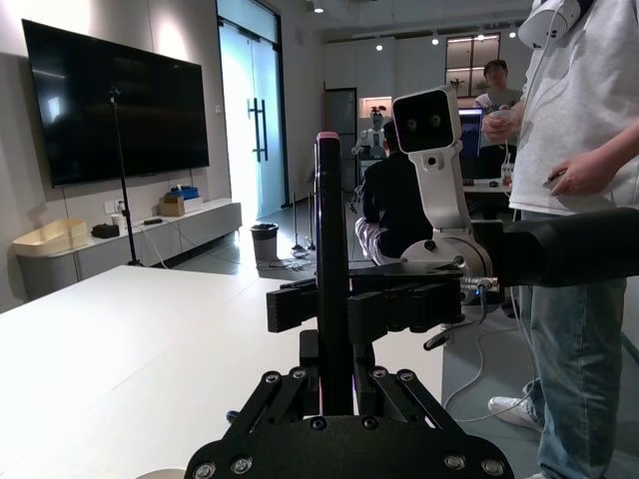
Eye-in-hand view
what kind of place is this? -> an indoor office or robotics lab
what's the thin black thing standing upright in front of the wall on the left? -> It's a slim black stand or pole.
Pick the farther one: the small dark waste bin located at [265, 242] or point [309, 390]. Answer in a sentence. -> It would be the small dark waste bin located at [265, 242].
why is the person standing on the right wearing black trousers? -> They're not, they're blue jeans.
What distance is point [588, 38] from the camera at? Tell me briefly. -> Depth: 779 millimetres.
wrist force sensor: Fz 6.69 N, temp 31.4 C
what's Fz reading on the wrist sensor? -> Fz is reading 6.69 N.
